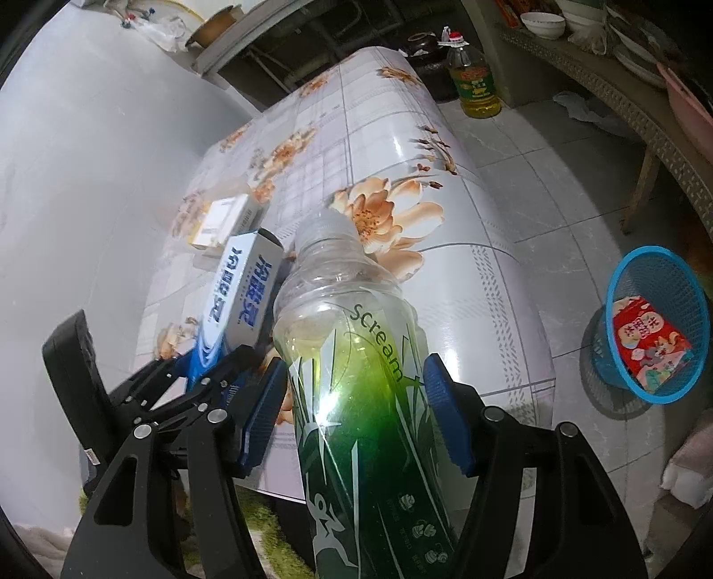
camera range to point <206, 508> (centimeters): 3.8
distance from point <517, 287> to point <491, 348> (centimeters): 5.1
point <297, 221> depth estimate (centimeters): 25.6
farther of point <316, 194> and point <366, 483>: point <316, 194>
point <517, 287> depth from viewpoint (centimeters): 15.4
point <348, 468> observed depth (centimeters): 7.1
